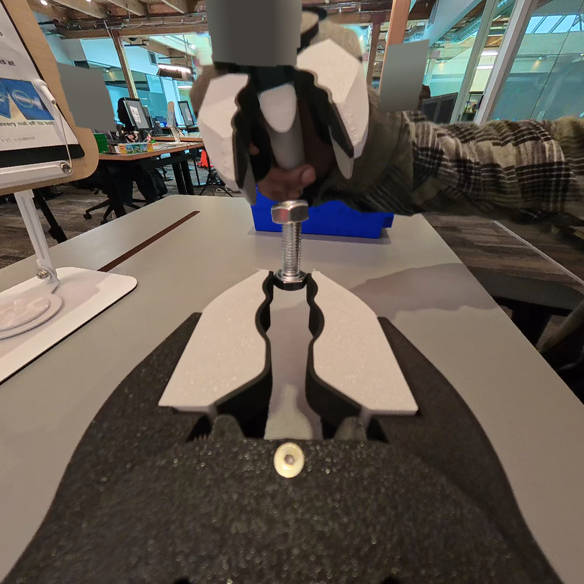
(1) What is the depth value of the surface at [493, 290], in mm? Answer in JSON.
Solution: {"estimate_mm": 433}
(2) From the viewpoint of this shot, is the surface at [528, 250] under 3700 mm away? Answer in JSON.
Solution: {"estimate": true}
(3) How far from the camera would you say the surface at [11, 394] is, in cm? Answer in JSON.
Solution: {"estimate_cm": 21.8}
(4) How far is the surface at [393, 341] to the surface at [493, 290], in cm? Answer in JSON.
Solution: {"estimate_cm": 47.4}
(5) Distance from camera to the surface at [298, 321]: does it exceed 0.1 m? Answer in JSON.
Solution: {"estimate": true}
